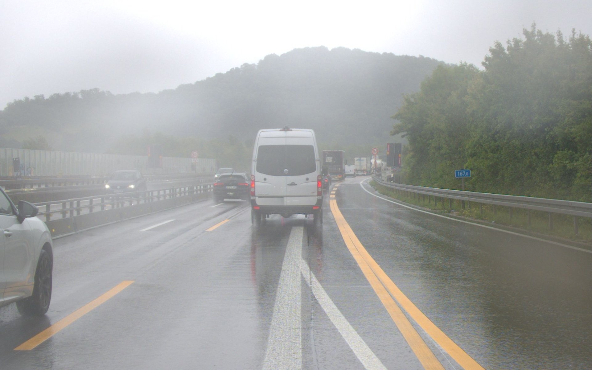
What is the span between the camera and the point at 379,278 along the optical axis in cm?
1468

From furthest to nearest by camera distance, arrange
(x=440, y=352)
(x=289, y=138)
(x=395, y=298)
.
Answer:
(x=289, y=138)
(x=395, y=298)
(x=440, y=352)

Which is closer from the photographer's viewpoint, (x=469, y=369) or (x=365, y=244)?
(x=469, y=369)

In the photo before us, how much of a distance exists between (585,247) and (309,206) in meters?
9.29

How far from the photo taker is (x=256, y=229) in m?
27.8

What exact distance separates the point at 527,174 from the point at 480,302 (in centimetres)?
925

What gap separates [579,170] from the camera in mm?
37116

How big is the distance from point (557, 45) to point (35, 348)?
3273 centimetres

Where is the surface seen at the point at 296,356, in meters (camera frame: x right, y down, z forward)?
(0.02, 1.39, 8.46)

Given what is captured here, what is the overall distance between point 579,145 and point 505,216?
853 cm

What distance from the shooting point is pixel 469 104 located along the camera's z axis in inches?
2359

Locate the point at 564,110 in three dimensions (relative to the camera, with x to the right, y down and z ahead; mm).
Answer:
(9679, -2501, 37830)

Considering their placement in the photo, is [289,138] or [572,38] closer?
[289,138]

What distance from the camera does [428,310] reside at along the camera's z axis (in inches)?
441

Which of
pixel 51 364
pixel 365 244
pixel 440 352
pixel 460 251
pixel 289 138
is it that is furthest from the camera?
pixel 460 251

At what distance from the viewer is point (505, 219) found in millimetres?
30322

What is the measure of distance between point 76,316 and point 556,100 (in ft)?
102

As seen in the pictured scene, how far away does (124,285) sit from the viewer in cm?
1374

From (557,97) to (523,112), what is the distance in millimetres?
4957

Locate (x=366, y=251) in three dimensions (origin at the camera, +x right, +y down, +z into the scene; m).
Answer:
(1.32, 1.27, 19.26)

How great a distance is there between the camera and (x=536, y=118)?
41.7 m

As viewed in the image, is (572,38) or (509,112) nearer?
(572,38)

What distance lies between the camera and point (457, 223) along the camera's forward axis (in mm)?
36988
